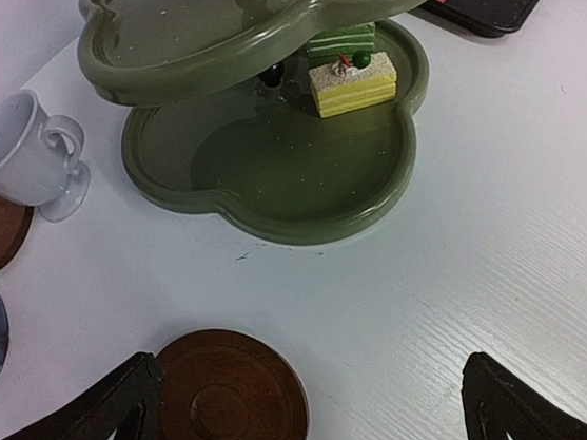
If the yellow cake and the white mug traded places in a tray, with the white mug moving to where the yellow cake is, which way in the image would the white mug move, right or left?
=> right
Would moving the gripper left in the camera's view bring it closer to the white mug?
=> yes
